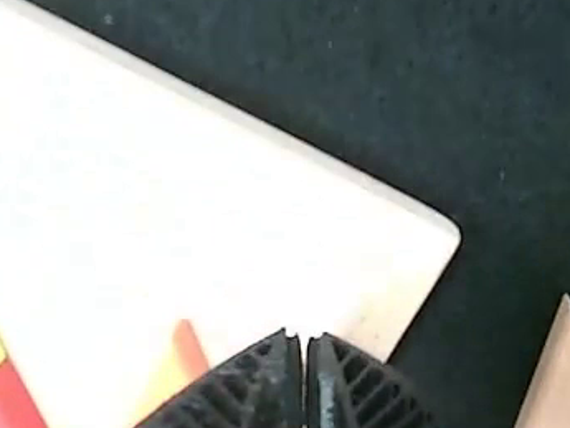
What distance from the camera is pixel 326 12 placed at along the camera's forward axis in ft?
0.398

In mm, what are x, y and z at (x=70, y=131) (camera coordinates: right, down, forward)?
(-36, -14, 132)

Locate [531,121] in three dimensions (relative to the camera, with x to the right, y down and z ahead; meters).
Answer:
(0.041, -0.015, 0.123)

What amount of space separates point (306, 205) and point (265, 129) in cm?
1.5

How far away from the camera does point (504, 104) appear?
0.123 meters

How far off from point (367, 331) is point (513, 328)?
0.088 feet

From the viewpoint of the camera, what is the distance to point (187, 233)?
0.445 feet

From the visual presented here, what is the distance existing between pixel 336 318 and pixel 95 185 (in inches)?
1.91

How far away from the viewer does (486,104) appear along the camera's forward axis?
12.3 cm

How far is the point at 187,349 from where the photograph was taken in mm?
143

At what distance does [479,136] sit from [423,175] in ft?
0.038

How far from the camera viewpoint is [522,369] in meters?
0.137

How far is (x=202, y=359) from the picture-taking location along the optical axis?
5.64 inches

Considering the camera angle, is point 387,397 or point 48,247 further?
point 48,247

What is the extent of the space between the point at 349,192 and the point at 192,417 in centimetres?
4.6

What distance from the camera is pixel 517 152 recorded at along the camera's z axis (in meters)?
0.125

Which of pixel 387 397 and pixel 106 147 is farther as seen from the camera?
pixel 106 147

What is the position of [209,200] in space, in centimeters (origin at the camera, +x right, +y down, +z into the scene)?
(-1.3, -0.2, 13.3)

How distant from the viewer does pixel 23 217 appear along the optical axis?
0.138 meters

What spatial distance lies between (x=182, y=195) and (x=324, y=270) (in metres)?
0.028

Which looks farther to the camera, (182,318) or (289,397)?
(182,318)
